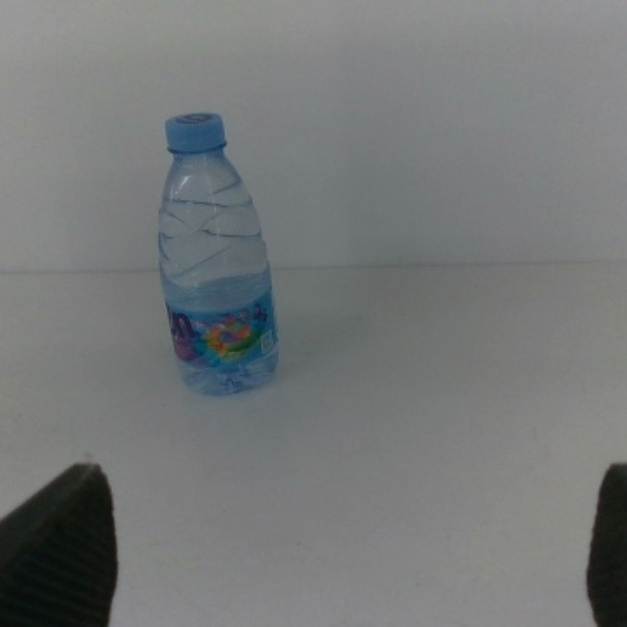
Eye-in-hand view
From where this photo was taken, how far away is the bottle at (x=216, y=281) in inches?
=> around 17.7 inches
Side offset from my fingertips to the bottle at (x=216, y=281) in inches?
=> left by 2.4 inches
